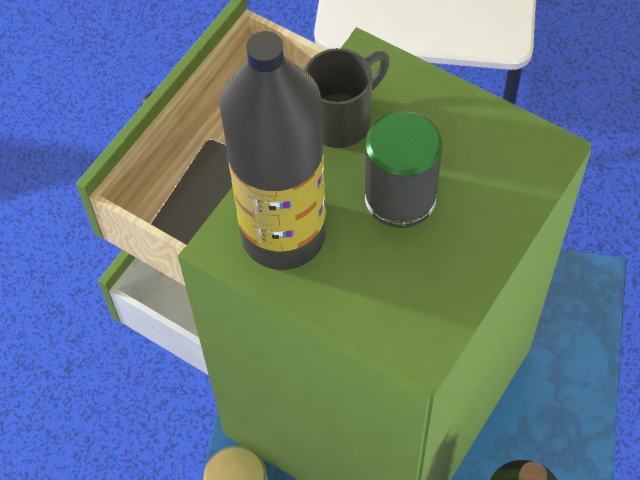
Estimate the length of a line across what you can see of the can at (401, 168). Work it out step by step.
True span ≈ 7.2 cm
Edge pixels: (365, 167), (439, 171)
Span in the image = √((439 − 365)² + (171 − 167)²) = 74 px
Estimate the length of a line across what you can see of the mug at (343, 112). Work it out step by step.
True span ≈ 10.3 cm
Edge pixels: (341, 147), (348, 50)
Span in the image = √((348 − 341)² + (147 − 50)²) = 97 px
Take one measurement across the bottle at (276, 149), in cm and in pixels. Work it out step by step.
True span ≈ 8.5 cm
Edge pixels: (227, 153), (322, 147)
Span in the image = √((322 − 227)² + (153 − 147)²) = 95 px
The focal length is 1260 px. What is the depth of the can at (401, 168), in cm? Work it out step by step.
Distance from the camera = focal length × true span ÷ span in the image = 1260 × 7.2 ÷ 74 = 122.6 cm
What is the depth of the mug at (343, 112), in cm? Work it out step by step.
Distance from the camera = focal length × true span ÷ span in the image = 1260 × 10.3 ÷ 97 = 133.8 cm
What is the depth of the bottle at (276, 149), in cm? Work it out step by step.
Distance from the camera = focal length × true span ÷ span in the image = 1260 × 8.5 ÷ 95 = 112.7 cm
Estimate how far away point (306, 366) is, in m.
1.321
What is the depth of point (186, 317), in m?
1.672
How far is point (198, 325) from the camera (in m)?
1.422
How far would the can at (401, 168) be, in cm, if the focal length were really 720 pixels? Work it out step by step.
Distance from the camera = focal length × true span ÷ span in the image = 720 × 7.2 ÷ 74 = 70.1 cm
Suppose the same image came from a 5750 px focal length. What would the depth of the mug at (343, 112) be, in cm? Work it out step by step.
Distance from the camera = focal length × true span ÷ span in the image = 5750 × 10.3 ÷ 97 = 610.6 cm
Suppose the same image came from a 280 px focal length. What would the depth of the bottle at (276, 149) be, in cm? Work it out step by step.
Distance from the camera = focal length × true span ÷ span in the image = 280 × 8.5 ÷ 95 = 25.1 cm
